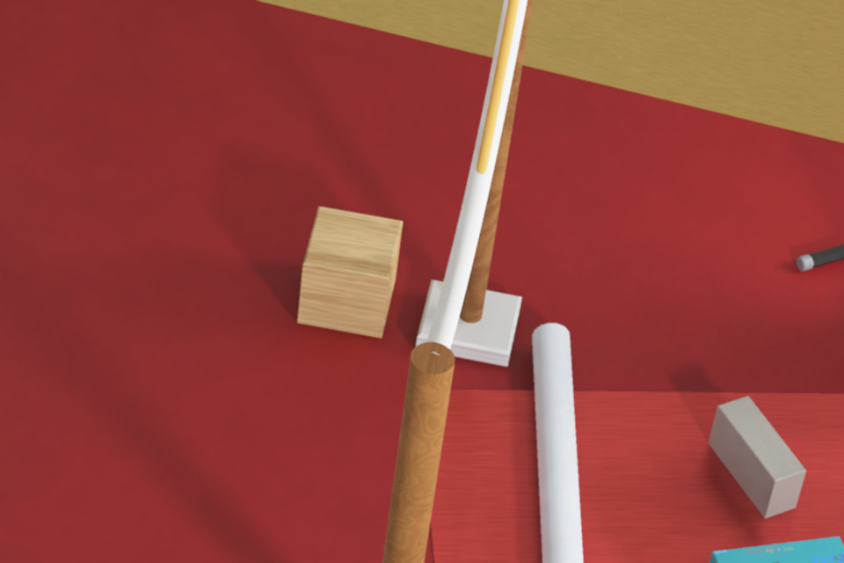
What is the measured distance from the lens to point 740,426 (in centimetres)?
182.6

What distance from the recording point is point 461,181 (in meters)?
2.02

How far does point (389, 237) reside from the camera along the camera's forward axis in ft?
6.20

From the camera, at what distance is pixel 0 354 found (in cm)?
185.9

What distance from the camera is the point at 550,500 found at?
1784 millimetres

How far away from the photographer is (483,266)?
1.86 metres

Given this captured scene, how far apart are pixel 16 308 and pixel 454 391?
0.960ft

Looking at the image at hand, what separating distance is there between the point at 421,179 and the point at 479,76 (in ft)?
0.41

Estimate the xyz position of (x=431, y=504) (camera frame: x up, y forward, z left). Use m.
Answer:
(-0.121, 1.568, -0.005)

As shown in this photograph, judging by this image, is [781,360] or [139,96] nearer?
[781,360]

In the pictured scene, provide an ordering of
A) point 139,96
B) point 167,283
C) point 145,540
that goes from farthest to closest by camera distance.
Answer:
point 139,96 > point 167,283 > point 145,540

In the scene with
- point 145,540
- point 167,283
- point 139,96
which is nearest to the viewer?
point 145,540

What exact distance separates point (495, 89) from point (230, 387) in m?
0.33

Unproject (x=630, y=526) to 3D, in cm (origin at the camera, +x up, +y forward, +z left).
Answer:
(-15.4, 180.6, -13.1)

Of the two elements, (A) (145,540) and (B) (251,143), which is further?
(B) (251,143)

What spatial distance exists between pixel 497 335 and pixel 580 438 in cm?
9.2

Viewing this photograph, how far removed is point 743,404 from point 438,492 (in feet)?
0.67

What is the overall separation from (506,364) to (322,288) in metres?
0.13

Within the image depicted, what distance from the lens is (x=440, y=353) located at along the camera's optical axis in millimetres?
1498

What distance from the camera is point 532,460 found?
1.84 m

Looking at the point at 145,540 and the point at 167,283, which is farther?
the point at 167,283

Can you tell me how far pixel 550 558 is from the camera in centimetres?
175.2

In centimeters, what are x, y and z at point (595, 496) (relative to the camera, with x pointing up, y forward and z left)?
(-13.6, 182.1, -11.0)
